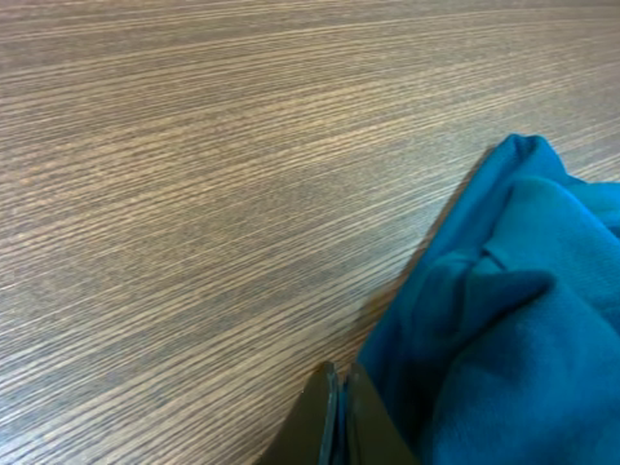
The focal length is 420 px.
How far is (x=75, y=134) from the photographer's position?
17.9cm

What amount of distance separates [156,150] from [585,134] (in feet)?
0.864

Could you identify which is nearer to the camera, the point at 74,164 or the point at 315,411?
the point at 315,411

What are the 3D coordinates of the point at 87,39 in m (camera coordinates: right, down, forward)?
(-0.100, -0.087, 0.198)

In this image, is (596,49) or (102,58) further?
(596,49)

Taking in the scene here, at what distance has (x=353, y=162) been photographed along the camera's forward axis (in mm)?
207

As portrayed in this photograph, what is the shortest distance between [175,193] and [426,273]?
0.371ft

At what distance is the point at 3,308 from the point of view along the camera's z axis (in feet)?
0.489

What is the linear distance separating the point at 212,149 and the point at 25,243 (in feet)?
0.259

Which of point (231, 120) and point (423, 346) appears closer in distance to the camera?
point (423, 346)

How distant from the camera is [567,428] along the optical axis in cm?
14.6

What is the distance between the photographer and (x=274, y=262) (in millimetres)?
178

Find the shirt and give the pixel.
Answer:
(579,322)

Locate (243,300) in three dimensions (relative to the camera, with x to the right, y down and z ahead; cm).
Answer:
(-2.6, 2.7, 16.9)

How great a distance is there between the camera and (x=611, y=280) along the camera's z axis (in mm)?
172

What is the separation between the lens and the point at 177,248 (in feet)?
0.560

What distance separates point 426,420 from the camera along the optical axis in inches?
6.16

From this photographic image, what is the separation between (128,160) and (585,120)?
282 millimetres
